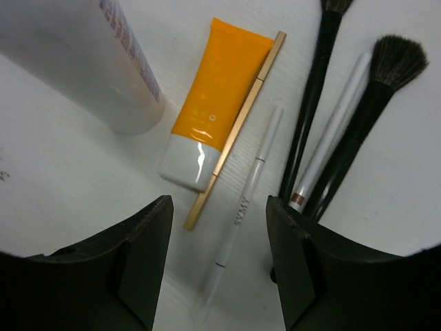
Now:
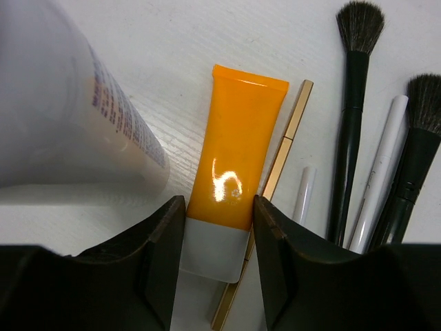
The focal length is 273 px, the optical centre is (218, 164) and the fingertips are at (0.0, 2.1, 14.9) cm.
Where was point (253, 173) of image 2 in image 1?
[230, 106]
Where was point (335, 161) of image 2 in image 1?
[301, 103]
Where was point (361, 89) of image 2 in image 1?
[330, 43]
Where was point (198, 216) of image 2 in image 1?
[180, 132]
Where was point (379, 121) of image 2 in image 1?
[344, 73]
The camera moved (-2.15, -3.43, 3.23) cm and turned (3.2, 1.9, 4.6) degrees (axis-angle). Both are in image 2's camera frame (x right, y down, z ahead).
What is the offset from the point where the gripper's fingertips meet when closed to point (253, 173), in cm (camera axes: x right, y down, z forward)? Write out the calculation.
Same point in image 1: (230, 106)
Lens distortion: small
Without the rotation = (230, 106) rotated by (-3.2, -1.9, -4.6) degrees = (217, 121)
Disparity in y = 121 - 173 = -52 px
Pixels from centre = 121 - 164 = -43 px
Depth = (focal length * move down - pixels from centre * move ahead) / disparity = (273 * (-3.43) - (-43) * 3.23) / (-52) = (-936.39 - (-138.89)) / (-52) = -797.5 / (-52) = 15.3 cm
Right of the camera = (x - centre x) * depth / focal length = (253 - 218) * 15.3 / 273 = 2.0 cm
Down from the camera = (y - centre y) * depth / focal length = (173 - 164) * 15.3 / 273 = 0.5 cm
From the fingertips = (right, down, depth) - fingertips = (2.0, 0.5, 15.3) - (0.0, 2.1, 14.9) = (2.0, -1.6, 0.4) cm
Between the fingers? maybe
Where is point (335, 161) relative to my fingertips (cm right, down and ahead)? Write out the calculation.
Same point in image 1: (301, 103)
Lens distortion: small
Without the rotation = (301, 103) rotated by (-3.2, -1.9, -4.6) degrees = (286, 113)
Disparity in x = 286 - 335 = -49 px
Pixels from centre = 286 - 218 = 68 px
Depth = (focal length * move right - pixels from centre * move ahead) / disparity = (273 * (-2.15) - 68 * 3.23) / (-49) = (-586.95 - 219.64) / (-49) = -806.59 / (-49) = 16.5 cm
Right of the camera = (x - centre x) * depth / focal length = (335 - 218) * 16.5 / 273 = 7.1 cm
Down from the camera = (y - centre y) * depth / focal length = (161 - 164) * 16.5 / 273 = -0.2 cm
From the fingertips = (right, down, depth) - fingertips = (7.1, -0.2, 16.5) - (0.0, 2.1, 14.9) = (7.1, -2.3, 1.6) cm
Between the fingers? no
